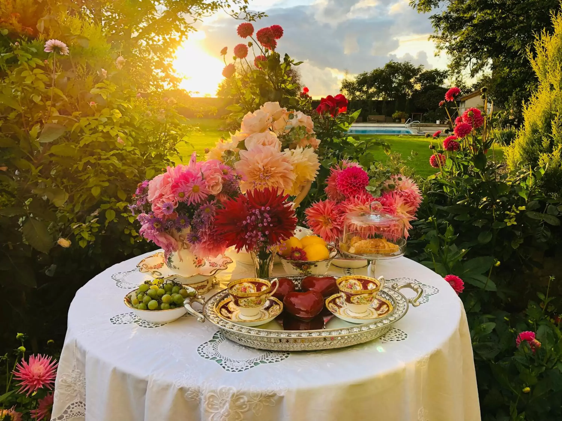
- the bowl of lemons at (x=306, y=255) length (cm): 14.5
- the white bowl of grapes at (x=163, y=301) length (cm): 16.9
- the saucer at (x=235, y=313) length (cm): 13.9
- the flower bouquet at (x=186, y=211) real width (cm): 25.8
